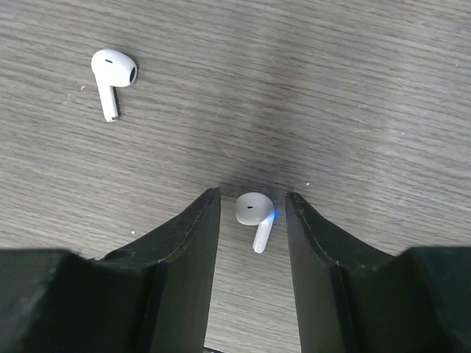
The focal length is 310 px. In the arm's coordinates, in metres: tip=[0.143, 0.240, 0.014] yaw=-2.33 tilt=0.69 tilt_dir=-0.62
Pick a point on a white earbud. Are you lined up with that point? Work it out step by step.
White earbud: at (114, 70)
Where the gripper would land if lowered straight down: (251, 201)
Offset right in the picture ~ -0.059 m
Offset up in the picture ~ 0.059 m
Picture right, in the arm's axes = (cos(yaw), sin(yaw)) = (cos(-2.33), sin(-2.33)) = (-0.688, -0.725)
Picture up, in the arm's axes = (-sin(yaw), cos(yaw)) = (0.725, -0.688)
Move = offset right * picture right + offset up * picture up = -0.059 * (-0.688, -0.725) + 0.059 * (0.725, -0.688) = (0.083, 0.002) m
Target = tip + move = (0.143, 0.240) + (0.083, 0.002) = (0.226, 0.242) m
Length of the move = sqrt(0.083**2 + 0.002**2) = 0.083 m
Lined up (within 0.02 m)? 0.083 >= 0.02, so no
